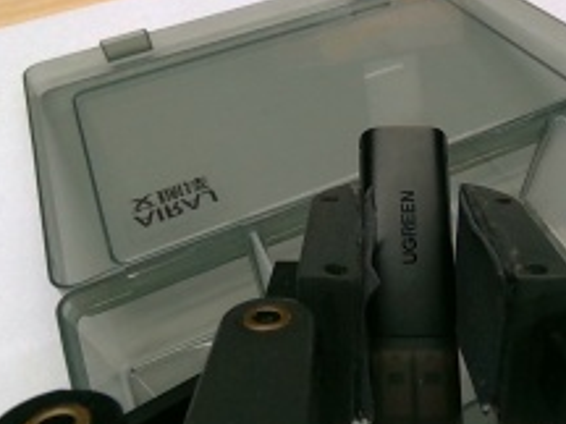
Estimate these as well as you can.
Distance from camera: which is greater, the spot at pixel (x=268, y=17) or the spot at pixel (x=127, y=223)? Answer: The spot at pixel (x=268, y=17)
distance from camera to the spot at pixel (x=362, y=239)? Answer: 0.093 meters
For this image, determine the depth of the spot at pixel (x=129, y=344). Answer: 0.168 meters
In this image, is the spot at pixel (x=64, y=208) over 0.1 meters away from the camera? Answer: Yep
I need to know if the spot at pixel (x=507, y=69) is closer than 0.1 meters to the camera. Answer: Nope
